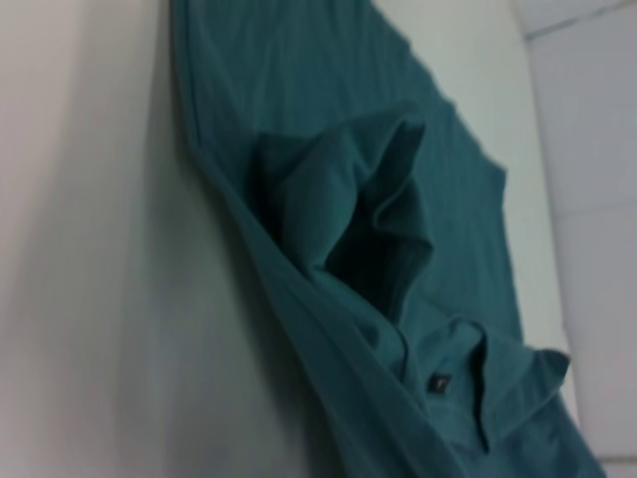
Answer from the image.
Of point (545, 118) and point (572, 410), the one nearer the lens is point (572, 410).
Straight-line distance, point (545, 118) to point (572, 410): 50 centimeters.
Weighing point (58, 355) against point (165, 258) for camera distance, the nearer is point (58, 355).
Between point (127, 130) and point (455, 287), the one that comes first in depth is point (127, 130).
